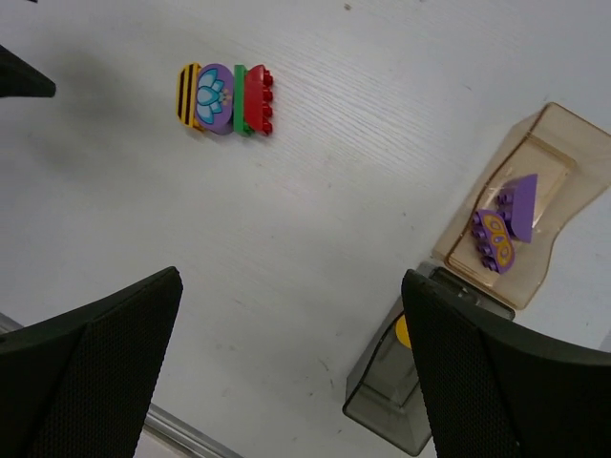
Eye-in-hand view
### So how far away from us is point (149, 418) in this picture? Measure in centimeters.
43.1 cm

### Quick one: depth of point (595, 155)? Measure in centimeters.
33.6 cm

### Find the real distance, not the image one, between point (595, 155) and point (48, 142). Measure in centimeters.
56.0 cm

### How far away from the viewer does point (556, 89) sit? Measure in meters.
0.363 m

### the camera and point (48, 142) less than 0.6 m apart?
yes

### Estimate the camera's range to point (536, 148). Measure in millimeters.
366 mm

